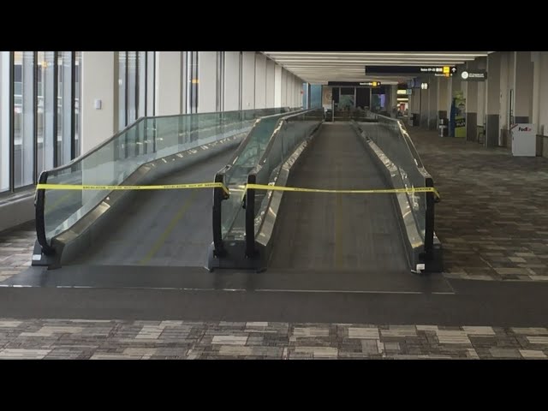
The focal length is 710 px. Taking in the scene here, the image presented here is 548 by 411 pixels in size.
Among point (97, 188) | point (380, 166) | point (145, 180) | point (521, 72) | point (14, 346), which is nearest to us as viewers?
point (14, 346)

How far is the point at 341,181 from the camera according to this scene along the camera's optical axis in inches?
569

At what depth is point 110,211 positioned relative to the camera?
1057 cm

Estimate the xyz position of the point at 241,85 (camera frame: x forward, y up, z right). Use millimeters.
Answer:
(35562, 6003, -1602)

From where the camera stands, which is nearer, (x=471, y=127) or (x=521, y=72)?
(x=521, y=72)

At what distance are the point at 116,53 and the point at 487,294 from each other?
32.8 feet

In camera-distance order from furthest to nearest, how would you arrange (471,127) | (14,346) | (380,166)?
(471,127)
(380,166)
(14,346)

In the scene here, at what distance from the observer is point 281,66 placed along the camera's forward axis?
48.8 m

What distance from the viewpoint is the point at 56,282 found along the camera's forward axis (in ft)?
25.8

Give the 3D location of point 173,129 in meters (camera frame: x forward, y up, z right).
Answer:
(15.15, 1.61, -2.14)

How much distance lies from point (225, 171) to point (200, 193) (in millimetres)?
3631

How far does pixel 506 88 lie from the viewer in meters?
30.5

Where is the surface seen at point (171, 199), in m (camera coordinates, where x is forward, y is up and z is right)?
(11.77, 0.11, -1.69)

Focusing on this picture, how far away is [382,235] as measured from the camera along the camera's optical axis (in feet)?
33.2

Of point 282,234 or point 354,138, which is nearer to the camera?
point 282,234

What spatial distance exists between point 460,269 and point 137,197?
5.48m

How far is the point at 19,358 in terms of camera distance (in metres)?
5.27

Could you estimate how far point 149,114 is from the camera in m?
20.7

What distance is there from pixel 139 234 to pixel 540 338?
5948 millimetres

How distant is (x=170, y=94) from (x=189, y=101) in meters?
7.36

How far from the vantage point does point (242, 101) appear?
36250 mm

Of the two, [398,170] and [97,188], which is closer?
[97,188]

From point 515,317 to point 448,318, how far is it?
62cm
